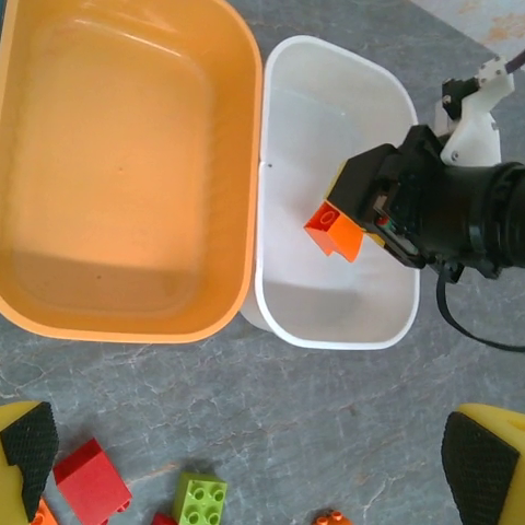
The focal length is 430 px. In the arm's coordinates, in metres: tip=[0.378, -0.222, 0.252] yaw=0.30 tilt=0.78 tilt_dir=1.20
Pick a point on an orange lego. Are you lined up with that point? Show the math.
Orange lego: at (330, 229)
Where the gripper would land, going straight down: (74, 353)
Error right in the picture ~ 0.177 m
Error up in the picture ~ 0.093 m
Picture right, in the arm's axes = (cos(yaw), sin(yaw)) = (cos(0.30), sin(0.30)) = (0.955, 0.296)
Picture up, in the arm's axes = (-sin(yaw), cos(yaw)) = (-0.296, 0.955)
Move = error right * picture right + error up * picture up = 0.177 * (0.955, 0.296) + 0.093 * (-0.296, 0.955) = (0.142, 0.141) m
Target = tip + move = (0.378, -0.222) + (0.142, 0.141) = (0.520, -0.081) m
Length of the move = sqrt(0.142**2 + 0.141**2) = 0.200 m
Lined up (within 0.02 m)? 0.200 >= 0.02, so no
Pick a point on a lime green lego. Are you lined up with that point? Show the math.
Lime green lego: at (199, 500)
Where the gripper would land, going straight down: (74, 353)
Error right in the picture ~ 0.085 m
Error up in the picture ~ -0.106 m
Picture right, in the arm's axes = (cos(yaw), sin(yaw)) = (cos(0.30), sin(0.30)) = (0.955, 0.296)
Picture up, in the arm's axes = (-sin(yaw), cos(yaw)) = (-0.296, 0.955)
Move = error right * picture right + error up * picture up = 0.085 * (0.955, 0.296) + (-0.106) * (-0.296, 0.955) = (0.113, -0.076) m
Target = tip + move = (0.378, -0.222) + (0.113, -0.076) = (0.491, -0.298) m
Length of the move = sqrt(0.113**2 + (-0.076)**2) = 0.136 m
Lined up (within 0.02 m)? 0.136 >= 0.02, so no
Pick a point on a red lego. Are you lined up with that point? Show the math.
Red lego: at (88, 480)
Where the gripper would land, going straight down: (74, 353)
Error right in the picture ~ 0.006 m
Error up in the picture ~ -0.076 m
Picture right, in the arm's axes = (cos(yaw), sin(yaw)) = (cos(0.30), sin(0.30)) = (0.955, 0.296)
Picture up, in the arm's axes = (-sin(yaw), cos(yaw)) = (-0.296, 0.955)
Move = error right * picture right + error up * picture up = 0.006 * (0.955, 0.296) + (-0.076) * (-0.296, 0.955) = (0.028, -0.071) m
Target = tip + move = (0.378, -0.222) + (0.028, -0.071) = (0.406, -0.293) m
Length of the move = sqrt(0.028**2 + (-0.071)**2) = 0.076 m
Lined up (within 0.02 m)? 0.076 >= 0.02, so no
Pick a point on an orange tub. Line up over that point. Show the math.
Orange tub: at (114, 235)
Where the gripper would land, going straight down: (74, 353)
Error right in the picture ~ 0.024 m
Error up in the picture ~ 0.084 m
Picture right, in the arm's axes = (cos(yaw), sin(yaw)) = (cos(0.30), sin(0.30)) = (0.955, 0.296)
Picture up, in the arm's axes = (-sin(yaw), cos(yaw)) = (-0.296, 0.955)
Move = error right * picture right + error up * picture up = 0.024 * (0.955, 0.296) + 0.084 * (-0.296, 0.955) = (-0.002, 0.087) m
Target = tip + move = (0.378, -0.222) + (-0.002, 0.087) = (0.376, -0.135) m
Length of the move = sqrt((-0.002)**2 + 0.087**2) = 0.087 m
Lined up to begin with (within 0.02 m)? 0.087 >= 0.02, so no
